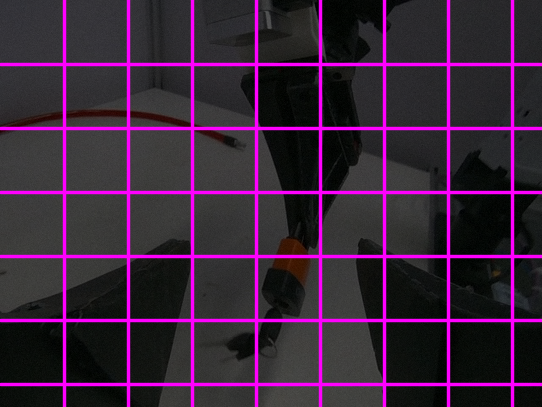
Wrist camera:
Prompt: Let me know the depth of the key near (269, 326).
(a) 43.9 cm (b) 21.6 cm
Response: b

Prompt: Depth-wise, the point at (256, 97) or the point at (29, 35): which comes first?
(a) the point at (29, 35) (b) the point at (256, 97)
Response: b

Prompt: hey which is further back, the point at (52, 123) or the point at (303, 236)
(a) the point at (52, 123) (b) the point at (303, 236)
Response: a

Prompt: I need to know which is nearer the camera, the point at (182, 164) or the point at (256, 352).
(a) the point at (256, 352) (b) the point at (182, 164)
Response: a

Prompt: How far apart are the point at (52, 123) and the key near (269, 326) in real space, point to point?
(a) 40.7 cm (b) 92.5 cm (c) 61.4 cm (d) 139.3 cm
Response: c

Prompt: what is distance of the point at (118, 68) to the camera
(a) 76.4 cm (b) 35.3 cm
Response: a

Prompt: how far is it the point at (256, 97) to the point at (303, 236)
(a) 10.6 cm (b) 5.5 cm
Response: a

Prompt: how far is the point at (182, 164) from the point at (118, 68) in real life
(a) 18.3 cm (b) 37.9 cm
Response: b

